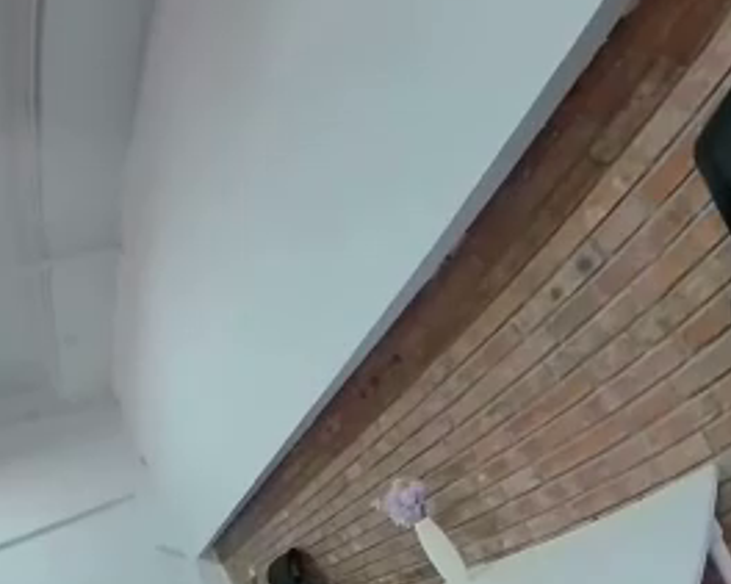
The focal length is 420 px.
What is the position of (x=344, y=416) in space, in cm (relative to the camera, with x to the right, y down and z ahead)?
(-6.4, 43.3, 142.6)

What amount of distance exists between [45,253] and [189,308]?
1.132 m

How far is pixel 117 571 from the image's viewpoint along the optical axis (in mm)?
2213

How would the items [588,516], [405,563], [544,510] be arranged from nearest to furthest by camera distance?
[588,516] → [544,510] → [405,563]

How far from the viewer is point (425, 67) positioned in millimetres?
894

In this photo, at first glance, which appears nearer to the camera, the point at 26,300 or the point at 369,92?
the point at 369,92

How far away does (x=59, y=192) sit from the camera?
1.900 m

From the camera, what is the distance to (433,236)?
94.3cm

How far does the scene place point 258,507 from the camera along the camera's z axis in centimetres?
198.8

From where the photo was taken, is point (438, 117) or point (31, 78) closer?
point (438, 117)

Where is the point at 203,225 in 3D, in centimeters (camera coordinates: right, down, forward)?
(-63.2, -28.6, 161.1)

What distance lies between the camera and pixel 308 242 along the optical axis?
121.3 cm

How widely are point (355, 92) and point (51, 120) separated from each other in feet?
5.301

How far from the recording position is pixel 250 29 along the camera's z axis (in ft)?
4.066

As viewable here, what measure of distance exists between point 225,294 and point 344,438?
719 millimetres

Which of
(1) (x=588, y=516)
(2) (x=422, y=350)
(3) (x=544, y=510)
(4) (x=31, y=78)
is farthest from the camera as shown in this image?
(4) (x=31, y=78)

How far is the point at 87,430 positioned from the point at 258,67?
3.248 m

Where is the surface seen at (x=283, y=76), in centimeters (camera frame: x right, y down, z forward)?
(-20.9, -63.0, 118.0)

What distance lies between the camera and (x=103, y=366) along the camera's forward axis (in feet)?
9.792

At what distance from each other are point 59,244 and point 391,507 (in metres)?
2.331

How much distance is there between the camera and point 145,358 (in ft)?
7.944

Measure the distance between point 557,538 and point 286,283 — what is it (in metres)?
1.042
